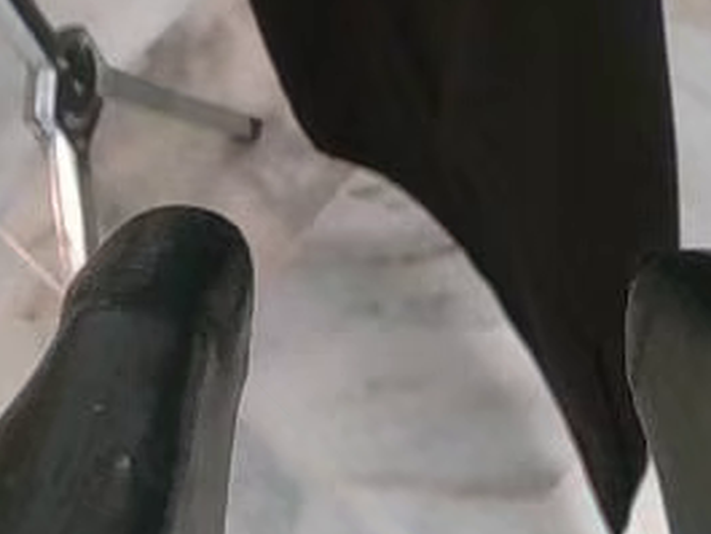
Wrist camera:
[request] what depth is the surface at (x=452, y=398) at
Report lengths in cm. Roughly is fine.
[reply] 89cm
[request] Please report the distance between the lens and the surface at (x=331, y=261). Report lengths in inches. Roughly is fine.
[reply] 39in
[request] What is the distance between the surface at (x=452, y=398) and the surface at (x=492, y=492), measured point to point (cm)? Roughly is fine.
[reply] 9cm
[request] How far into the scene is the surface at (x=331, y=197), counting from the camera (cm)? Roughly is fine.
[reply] 103cm
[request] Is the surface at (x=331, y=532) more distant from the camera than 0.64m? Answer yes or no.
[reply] yes
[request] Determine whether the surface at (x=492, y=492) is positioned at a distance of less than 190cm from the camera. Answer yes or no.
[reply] yes
